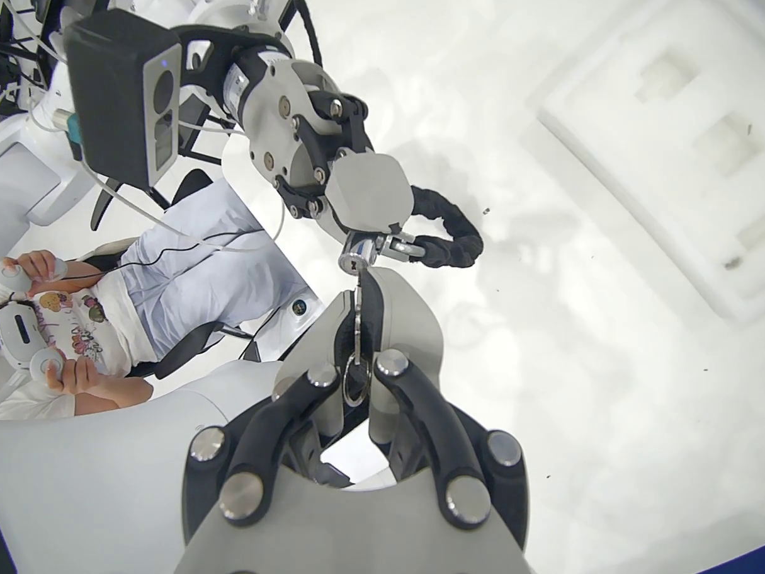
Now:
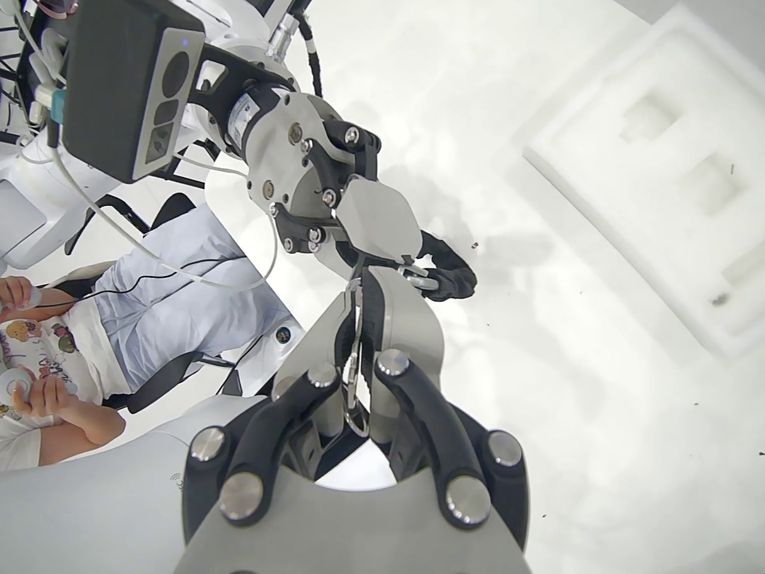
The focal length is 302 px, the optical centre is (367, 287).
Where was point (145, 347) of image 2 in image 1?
[170, 317]
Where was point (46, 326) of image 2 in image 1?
[77, 298]
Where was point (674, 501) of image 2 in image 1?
[681, 468]
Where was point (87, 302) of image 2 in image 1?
[113, 275]
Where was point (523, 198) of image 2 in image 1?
[536, 162]
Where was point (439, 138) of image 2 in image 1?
[452, 102]
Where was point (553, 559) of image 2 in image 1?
[556, 520]
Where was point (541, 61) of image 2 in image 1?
[557, 20]
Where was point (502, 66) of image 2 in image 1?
[517, 26]
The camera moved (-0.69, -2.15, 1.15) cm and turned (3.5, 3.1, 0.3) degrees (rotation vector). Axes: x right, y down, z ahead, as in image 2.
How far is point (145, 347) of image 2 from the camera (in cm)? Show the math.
Match in image 1: (170, 317)
Lens distortion: small
With the camera's turn undone = (170, 317) rotated by (-3.5, -3.1, -0.3) degrees = (144, 338)
Shift in y = 338 - 347 = -9 px, too small to triangulate
Depth ~ 73.0 cm
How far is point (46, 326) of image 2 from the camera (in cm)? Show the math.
Match in image 1: (77, 298)
Lens distortion: too large to triangulate
Depth ~ 66.6 cm
